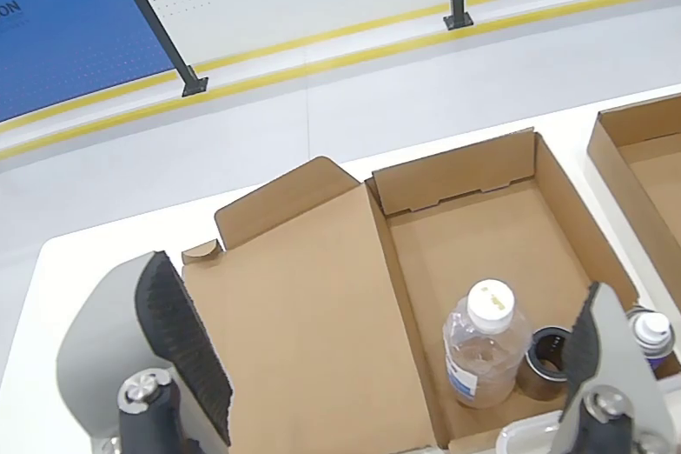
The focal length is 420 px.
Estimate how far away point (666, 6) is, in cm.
204.2
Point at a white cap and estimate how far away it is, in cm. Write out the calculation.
Location: (492, 299)
Opposite edges: (490, 279), (490, 334)
Span in pixels = 334 − 279 = 55 px
Real span ≈ 3.6 cm
Depth = focal length × real span / span in pixels = 420 × 3.6 / 55 = 27.5 cm
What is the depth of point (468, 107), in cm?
186.2
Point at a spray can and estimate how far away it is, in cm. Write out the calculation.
Location: (650, 328)
Opposite edges: (639, 305), (667, 356)
Span in pixels = √((667 − 639)² + (356 − 305)²) = 58 px
Real span ≈ 4.5 cm
Depth = focal length × real span / span in pixels = 420 × 4.5 / 58 = 32.6 cm
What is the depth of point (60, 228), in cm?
181.3
